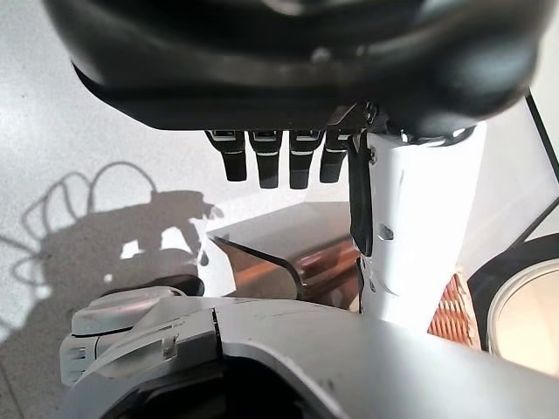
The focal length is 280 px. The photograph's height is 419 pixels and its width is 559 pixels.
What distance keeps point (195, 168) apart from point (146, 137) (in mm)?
111

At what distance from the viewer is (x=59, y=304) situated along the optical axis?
1.595ft

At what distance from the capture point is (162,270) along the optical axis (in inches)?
21.95

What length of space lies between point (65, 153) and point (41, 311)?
0.274 m

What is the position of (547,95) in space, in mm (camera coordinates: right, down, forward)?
(1223, -522, 1329)

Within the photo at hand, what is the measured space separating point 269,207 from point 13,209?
1.508ft

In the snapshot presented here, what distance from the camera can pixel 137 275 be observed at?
1.767 ft

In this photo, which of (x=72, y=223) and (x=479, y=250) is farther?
(x=479, y=250)

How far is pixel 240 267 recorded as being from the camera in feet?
2.029

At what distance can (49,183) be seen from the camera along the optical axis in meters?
0.500

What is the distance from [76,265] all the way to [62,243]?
1.75 inches

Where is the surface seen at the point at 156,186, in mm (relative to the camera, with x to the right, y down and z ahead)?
(-262, -40, 575)

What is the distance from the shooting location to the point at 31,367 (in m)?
0.462

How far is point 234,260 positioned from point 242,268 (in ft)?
0.084

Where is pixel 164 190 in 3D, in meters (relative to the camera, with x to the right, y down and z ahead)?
(-0.248, -0.032, 0.580)

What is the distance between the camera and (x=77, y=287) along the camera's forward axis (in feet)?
1.636

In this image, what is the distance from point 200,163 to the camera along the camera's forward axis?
62.0 centimetres

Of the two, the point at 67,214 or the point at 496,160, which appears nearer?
the point at 67,214

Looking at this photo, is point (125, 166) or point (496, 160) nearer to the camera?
point (125, 166)

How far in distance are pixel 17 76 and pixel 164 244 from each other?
0.392m

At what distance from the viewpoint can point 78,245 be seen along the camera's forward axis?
1.661ft
